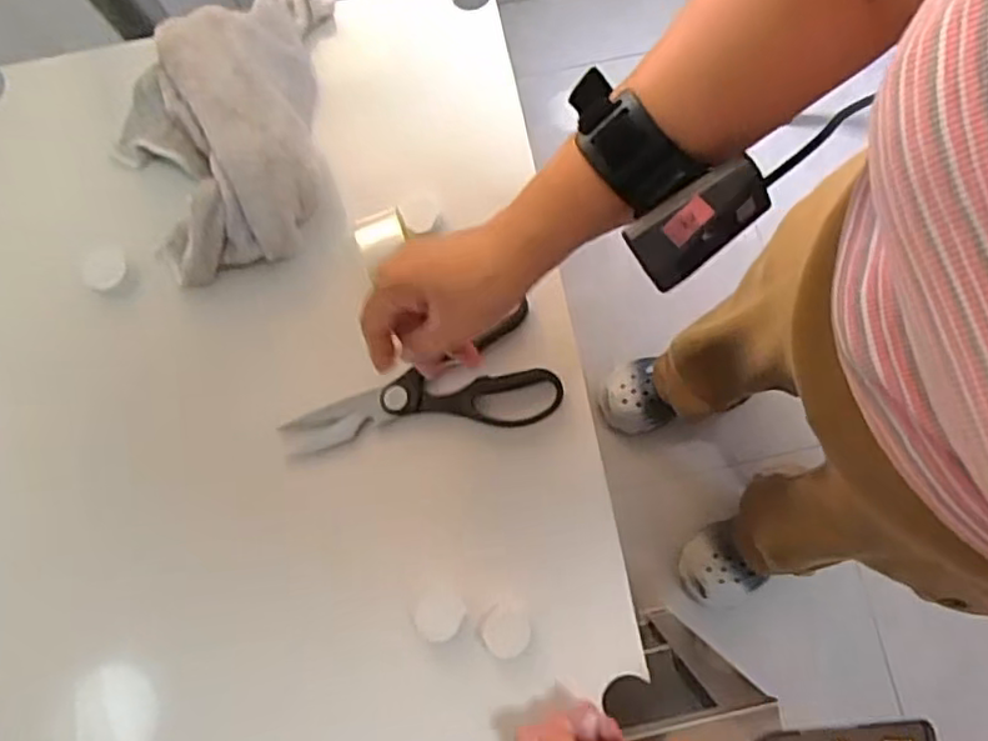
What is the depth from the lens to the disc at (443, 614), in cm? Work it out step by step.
Opposite edges: (440, 589), (440, 645)
Physical size across the line of sight: about 3.5 cm
Size in pixels = 645 - 589 = 56 px
Focal length: about 760 px
Distance from the camera = focal length * physical size / size in pixels = 760 * 3.5 / 56 = 47.5 cm
